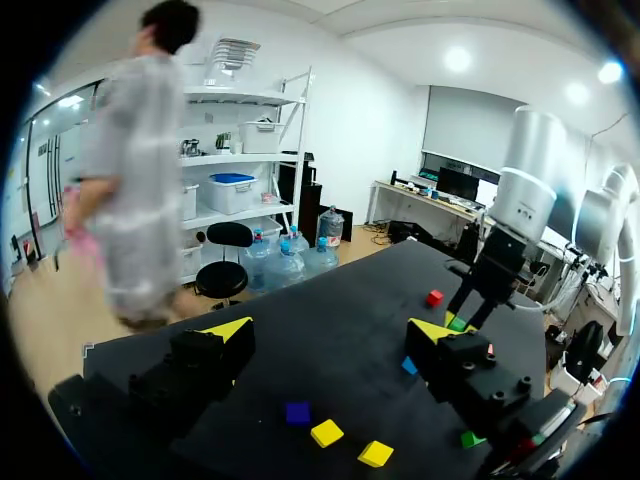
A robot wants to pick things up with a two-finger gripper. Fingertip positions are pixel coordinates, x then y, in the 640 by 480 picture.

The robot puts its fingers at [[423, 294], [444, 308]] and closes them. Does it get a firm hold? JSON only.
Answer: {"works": true}

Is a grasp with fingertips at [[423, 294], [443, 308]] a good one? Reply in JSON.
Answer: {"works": true}

